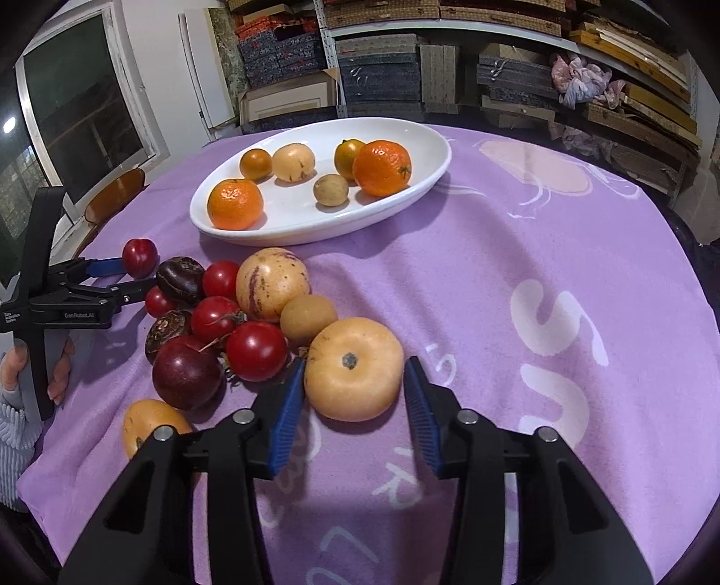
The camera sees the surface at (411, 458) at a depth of 10 cm.
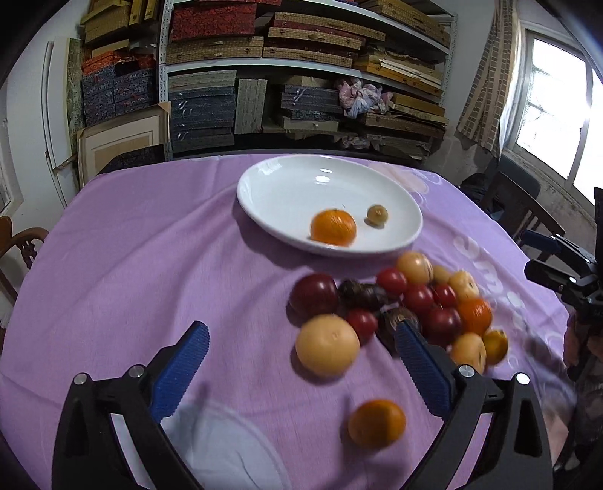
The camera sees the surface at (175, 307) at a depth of 18 cm.
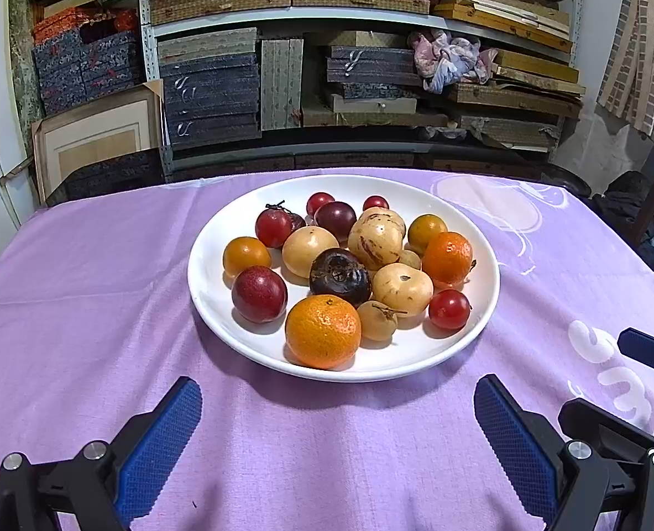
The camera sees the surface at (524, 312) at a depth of 26 cm.
